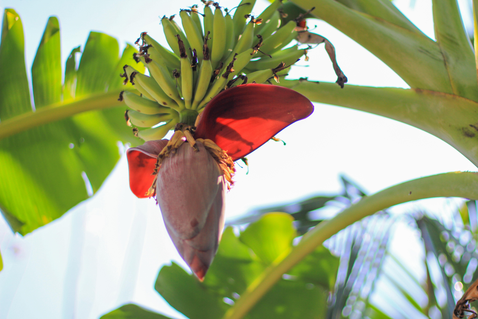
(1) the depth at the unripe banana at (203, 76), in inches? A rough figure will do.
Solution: 22 in or so.
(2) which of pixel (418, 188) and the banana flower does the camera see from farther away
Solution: Pixel (418, 188), I'd say.
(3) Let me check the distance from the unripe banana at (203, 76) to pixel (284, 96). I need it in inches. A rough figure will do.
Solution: My estimate is 5 in.
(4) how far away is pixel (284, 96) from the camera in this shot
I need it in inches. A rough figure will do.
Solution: Close to 19 in.
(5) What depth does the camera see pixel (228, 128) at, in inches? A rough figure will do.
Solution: Its depth is about 21 in.
